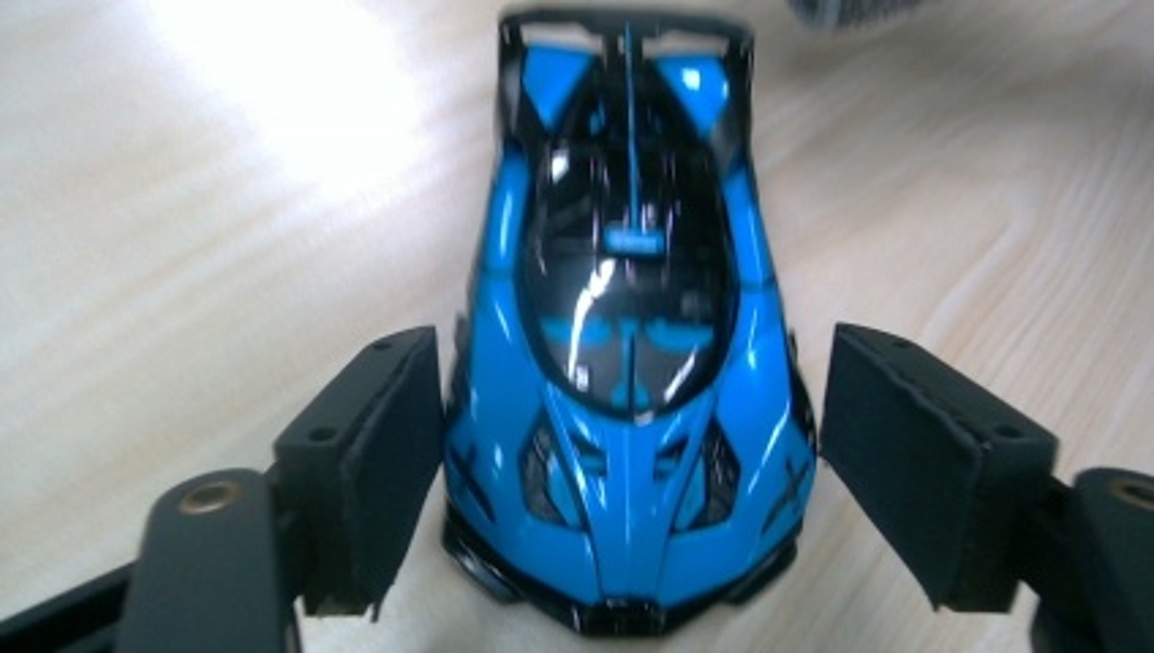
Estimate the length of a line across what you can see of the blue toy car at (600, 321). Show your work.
True span ~ 6.3 cm
Opposite edges: (469, 316), (784, 329)
Span in pixels = sqrt((784 - 469)**2 + (329 - 316)**2) = 315 px
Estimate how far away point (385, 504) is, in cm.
6.9
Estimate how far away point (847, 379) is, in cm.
8.9
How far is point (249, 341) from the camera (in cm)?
13.8
